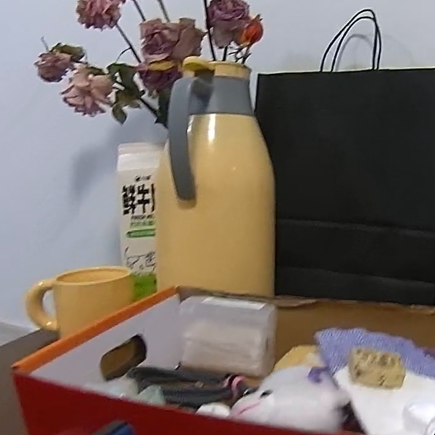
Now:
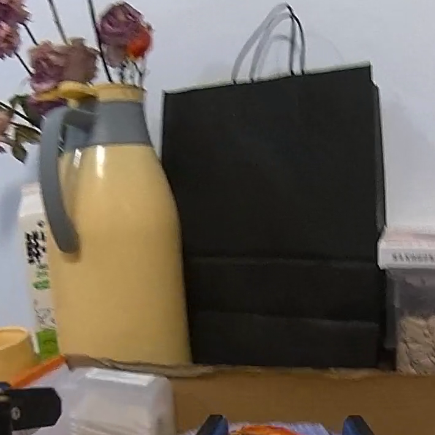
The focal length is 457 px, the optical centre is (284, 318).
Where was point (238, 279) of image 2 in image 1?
[317, 239]
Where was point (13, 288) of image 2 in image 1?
[81, 243]
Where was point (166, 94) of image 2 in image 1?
[260, 75]
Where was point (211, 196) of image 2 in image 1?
[297, 167]
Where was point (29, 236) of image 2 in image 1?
[126, 190]
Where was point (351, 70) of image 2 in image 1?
[426, 70]
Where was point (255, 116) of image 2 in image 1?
[340, 102]
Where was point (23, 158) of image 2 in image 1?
[123, 120]
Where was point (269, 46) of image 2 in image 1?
[349, 43]
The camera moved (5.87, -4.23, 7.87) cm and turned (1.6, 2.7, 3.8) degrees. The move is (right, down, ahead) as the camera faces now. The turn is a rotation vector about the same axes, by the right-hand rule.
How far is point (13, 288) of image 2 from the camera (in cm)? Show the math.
Match in image 1: (81, 243)
Lens distortion: too large to triangulate
Depth by eye ≈ 75.7 cm
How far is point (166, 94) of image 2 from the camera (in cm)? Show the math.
Match in image 1: (260, 75)
Lens distortion: too large to triangulate
Depth by eye ≈ 47.9 cm
